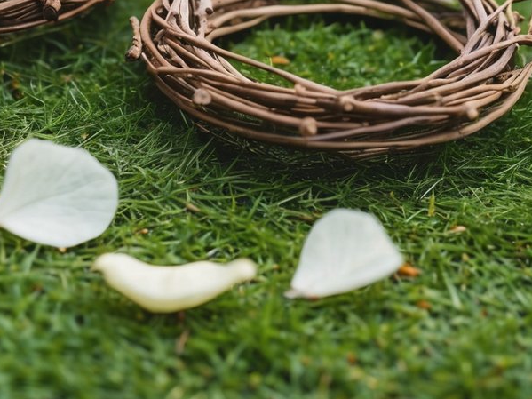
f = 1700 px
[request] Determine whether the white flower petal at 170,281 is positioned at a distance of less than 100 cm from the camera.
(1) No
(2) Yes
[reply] 2
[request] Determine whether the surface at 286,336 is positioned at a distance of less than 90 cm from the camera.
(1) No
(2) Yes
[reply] 2
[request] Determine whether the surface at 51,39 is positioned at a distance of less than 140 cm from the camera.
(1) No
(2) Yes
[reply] 2
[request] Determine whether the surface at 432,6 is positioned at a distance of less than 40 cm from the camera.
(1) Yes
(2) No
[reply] 2
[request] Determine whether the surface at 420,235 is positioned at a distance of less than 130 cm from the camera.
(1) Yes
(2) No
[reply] 1
